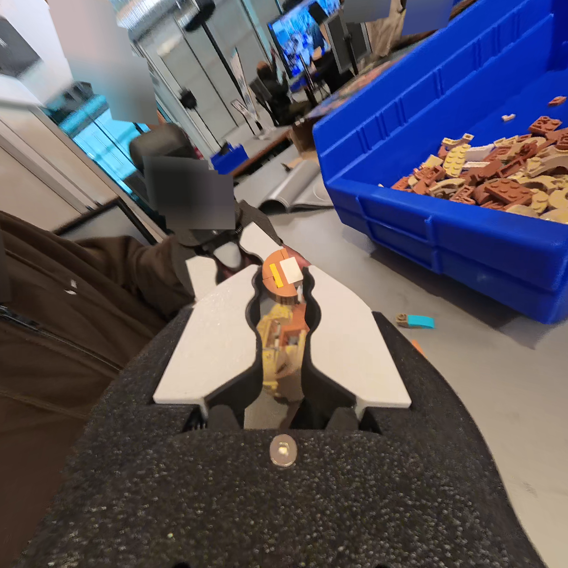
the point at [28, 280] camera range	255 millimeters
estimated depth of the point at [31, 510]	151 millimeters
depth reading for the point at [418, 278]	209 millimeters
